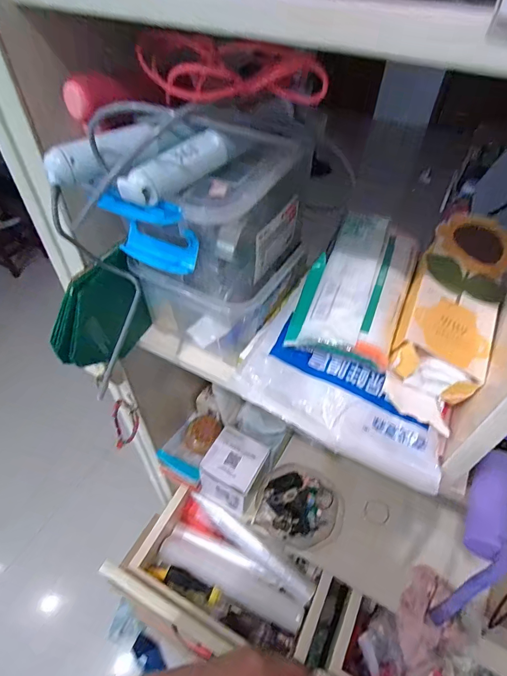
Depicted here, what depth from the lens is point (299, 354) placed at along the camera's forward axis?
38.5 cm

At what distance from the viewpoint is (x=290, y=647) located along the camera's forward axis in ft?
2.129

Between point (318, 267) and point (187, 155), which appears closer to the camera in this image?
point (187, 155)

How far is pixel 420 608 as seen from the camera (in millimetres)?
589

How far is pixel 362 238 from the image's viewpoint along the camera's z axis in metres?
0.415

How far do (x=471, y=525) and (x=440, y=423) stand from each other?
87 mm

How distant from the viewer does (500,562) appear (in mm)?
291

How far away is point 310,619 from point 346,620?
0.066 meters

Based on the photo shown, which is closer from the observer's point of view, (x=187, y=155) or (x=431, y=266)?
(x=187, y=155)

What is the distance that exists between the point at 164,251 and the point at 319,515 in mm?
583

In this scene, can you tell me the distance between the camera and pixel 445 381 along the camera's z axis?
1.093 ft

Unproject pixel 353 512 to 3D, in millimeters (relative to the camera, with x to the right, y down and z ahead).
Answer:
(193, 339, 728)

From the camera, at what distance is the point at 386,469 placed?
342 millimetres

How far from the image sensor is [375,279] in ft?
1.231

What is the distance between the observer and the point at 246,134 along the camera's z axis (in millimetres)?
306

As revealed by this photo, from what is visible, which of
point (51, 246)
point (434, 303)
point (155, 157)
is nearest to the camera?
point (155, 157)

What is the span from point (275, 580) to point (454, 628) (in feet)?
1.025

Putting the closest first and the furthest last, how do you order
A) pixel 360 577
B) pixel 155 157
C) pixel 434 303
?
pixel 155 157 → pixel 434 303 → pixel 360 577

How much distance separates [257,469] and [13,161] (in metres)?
0.553

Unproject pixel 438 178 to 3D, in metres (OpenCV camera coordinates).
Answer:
(0.202, -0.174, 0.409)

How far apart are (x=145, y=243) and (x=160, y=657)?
0.725 m

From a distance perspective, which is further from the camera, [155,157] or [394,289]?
[394,289]

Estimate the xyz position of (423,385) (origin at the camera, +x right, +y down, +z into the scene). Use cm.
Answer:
(16.2, 4.6, 35.8)
